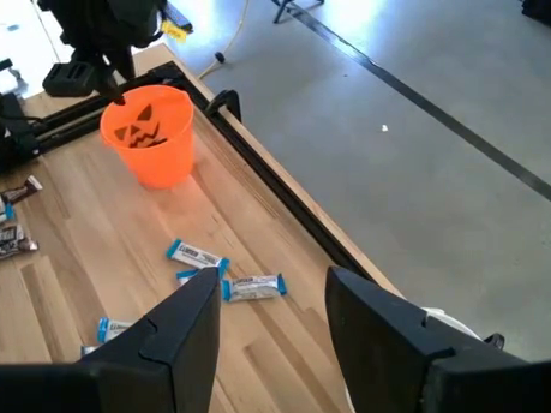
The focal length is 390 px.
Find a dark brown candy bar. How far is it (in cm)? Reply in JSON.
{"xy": [13, 196], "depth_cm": 67.5}
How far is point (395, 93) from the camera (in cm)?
205.7
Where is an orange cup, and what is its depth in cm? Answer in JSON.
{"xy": [147, 131], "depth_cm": 70.3}
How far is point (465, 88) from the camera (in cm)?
204.2
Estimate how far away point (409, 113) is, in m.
1.97
